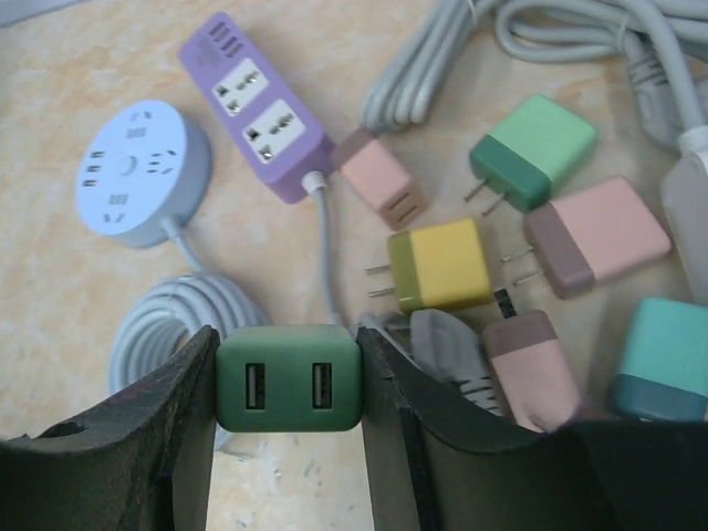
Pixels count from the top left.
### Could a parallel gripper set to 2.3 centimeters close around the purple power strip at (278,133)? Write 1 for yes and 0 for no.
0

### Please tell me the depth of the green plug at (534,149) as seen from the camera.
about 22.5 centimeters

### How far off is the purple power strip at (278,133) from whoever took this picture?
about 29.3 centimeters

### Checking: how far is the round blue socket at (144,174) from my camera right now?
about 33.8 centimeters

